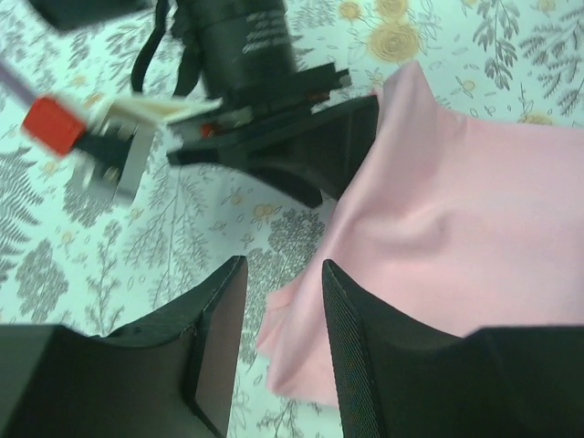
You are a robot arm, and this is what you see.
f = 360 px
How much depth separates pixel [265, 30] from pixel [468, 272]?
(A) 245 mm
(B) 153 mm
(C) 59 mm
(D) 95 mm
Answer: C
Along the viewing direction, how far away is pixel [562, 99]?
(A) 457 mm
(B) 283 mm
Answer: B
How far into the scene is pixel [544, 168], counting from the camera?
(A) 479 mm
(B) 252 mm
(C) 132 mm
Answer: B
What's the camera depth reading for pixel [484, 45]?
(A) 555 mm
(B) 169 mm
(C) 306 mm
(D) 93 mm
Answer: C
